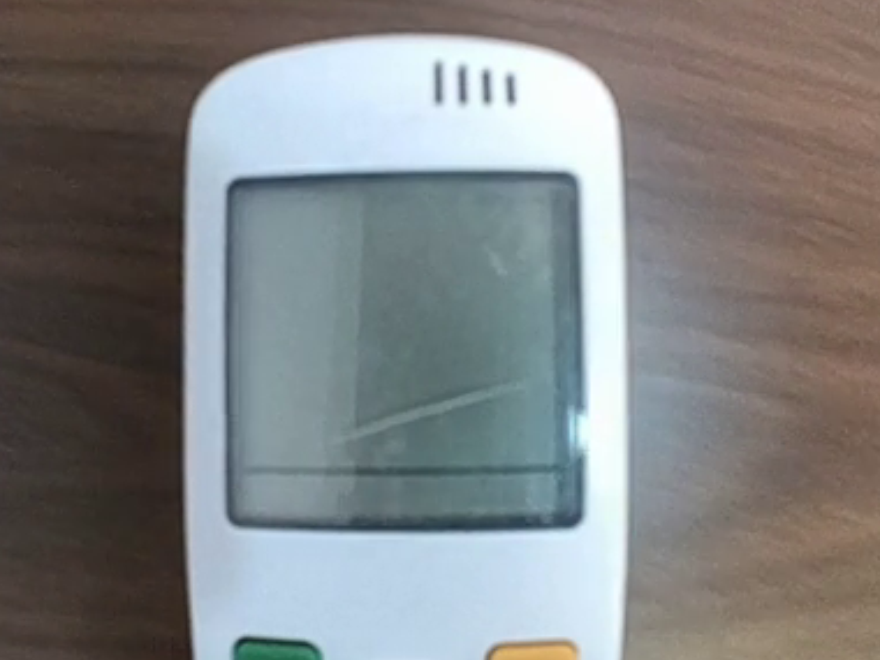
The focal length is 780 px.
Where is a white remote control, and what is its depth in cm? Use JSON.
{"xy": [411, 408], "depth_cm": 7.5}
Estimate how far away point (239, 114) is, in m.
0.08
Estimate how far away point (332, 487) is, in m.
0.07
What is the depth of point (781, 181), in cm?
10.9
